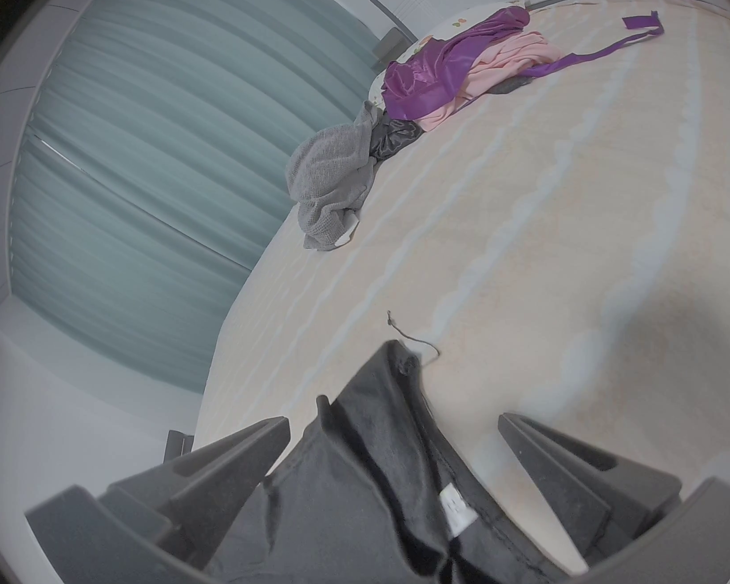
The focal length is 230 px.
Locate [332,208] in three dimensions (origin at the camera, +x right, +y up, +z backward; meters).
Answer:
(-0.044, 0.110, -0.298)

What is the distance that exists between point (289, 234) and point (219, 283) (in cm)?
112.4

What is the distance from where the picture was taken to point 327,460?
0.440ft

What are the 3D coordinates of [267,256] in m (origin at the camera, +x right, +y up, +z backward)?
(-0.420, 0.154, -0.959)

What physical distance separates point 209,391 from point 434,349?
0.967 meters

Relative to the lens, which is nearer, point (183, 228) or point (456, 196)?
point (456, 196)

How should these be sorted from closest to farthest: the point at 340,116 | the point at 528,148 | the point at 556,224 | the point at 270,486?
the point at 556,224, the point at 528,148, the point at 270,486, the point at 340,116

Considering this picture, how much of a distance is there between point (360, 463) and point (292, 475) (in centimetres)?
8.8

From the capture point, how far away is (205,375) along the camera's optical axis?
6.293 feet

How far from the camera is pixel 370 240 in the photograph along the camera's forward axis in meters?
0.254

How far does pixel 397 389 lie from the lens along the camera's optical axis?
0.121m

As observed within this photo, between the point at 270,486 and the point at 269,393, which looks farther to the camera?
the point at 269,393

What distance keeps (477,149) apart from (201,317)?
2022 mm

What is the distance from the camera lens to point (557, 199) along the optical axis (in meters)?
0.104

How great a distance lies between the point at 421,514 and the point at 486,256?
143 millimetres

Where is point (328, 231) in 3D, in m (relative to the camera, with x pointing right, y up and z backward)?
(-0.048, 0.079, -0.297)

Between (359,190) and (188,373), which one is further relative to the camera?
(188,373)

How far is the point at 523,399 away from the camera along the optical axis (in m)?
0.078

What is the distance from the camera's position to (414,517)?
0.077 metres

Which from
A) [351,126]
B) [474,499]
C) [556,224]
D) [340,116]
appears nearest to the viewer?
[474,499]

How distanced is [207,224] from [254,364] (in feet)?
4.430

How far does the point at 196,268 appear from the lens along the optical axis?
142.2 cm

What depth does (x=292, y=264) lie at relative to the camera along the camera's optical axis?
49.0cm
